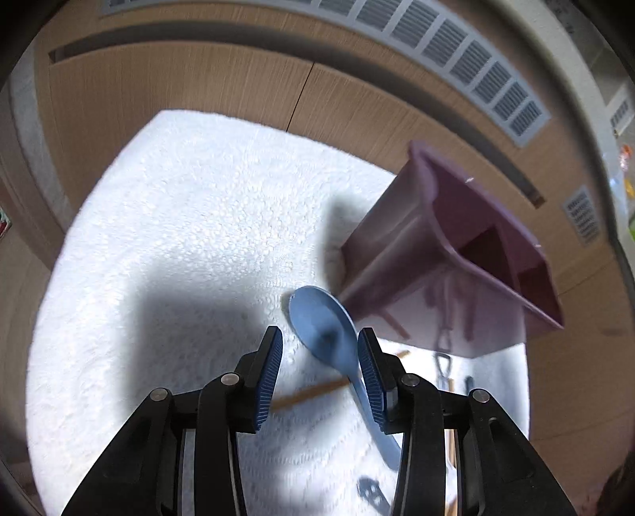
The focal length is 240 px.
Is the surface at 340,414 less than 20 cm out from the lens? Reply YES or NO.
YES.
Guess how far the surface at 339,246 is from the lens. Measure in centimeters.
20.4
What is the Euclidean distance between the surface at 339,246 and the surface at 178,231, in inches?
5.1
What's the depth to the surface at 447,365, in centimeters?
19.1
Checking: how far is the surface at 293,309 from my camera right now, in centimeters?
15.1
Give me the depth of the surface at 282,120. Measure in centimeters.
23.2
